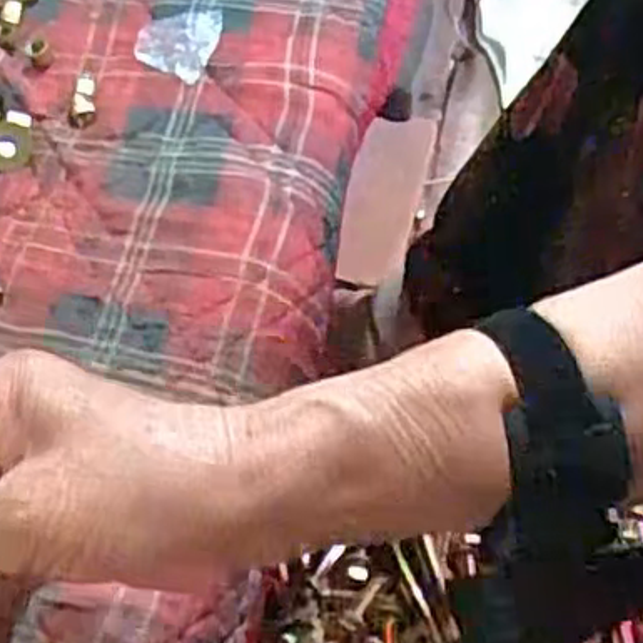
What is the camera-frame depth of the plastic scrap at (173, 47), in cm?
53.6
